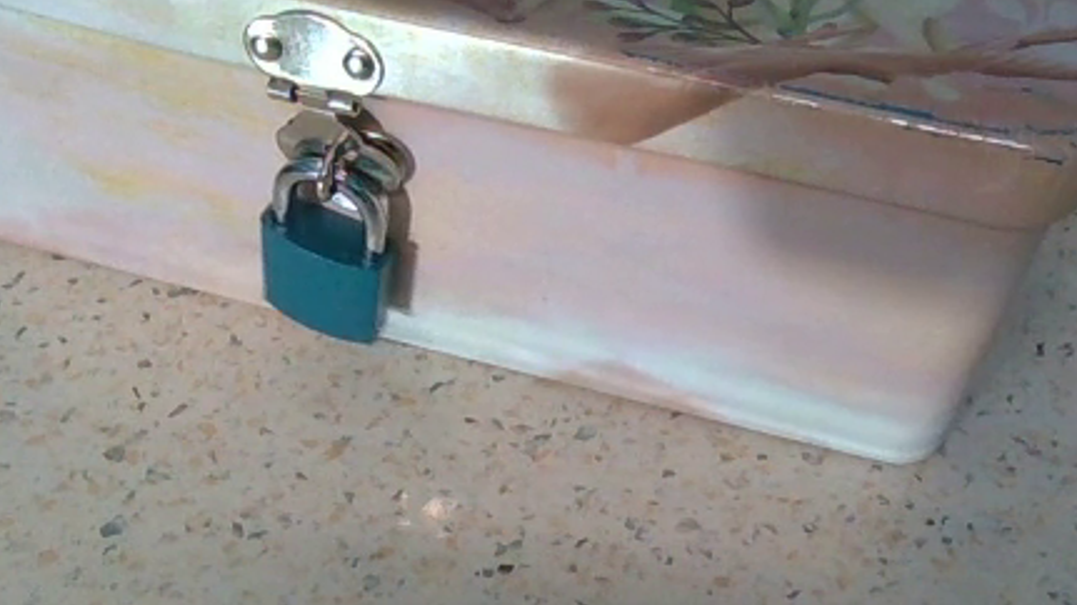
[request] Identify the direction, left or right, in which the metal hasp must move to be horizontally centred in the picture.
[reply] right
[request] Which direction must the padlock be moved, horizontally, to be centred in the photograph?
[reply] right
[request] In the wrist camera image, which vertical direction is the padlock from the metal hasp? Reply with down or up.
[reply] down
